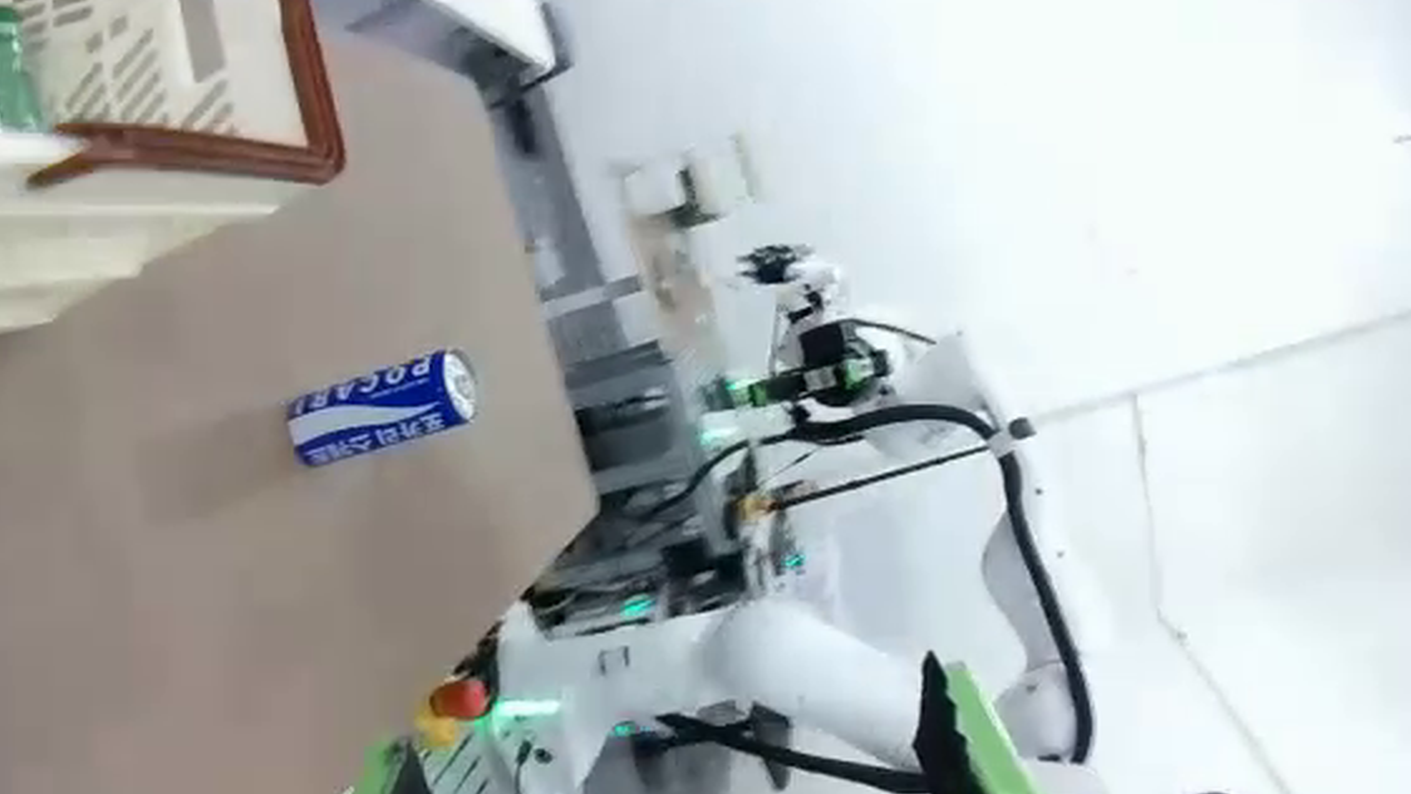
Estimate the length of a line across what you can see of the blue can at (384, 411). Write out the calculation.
True size ≈ 5.0 cm
Edge pixels: (372, 374), (395, 446)
Apparent size = √((395 - 372)² + (446 - 374)²) = 76 px
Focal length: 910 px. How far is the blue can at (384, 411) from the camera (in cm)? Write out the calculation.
Distance = focal length × true size / apparent size = 910 × 5.0 / 76 = 59.9 cm
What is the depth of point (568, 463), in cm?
112.8
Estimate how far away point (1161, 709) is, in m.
2.887
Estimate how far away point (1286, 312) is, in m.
2.980
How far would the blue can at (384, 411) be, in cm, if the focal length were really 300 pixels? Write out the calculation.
Distance = focal length × true size / apparent size = 300 × 5.0 / 76 = 19.7 cm
